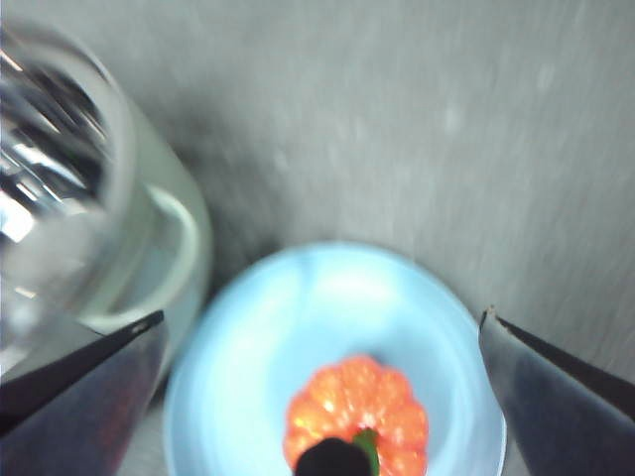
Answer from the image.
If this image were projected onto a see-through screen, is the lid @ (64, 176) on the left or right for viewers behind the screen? Right
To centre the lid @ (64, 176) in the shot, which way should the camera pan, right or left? Left
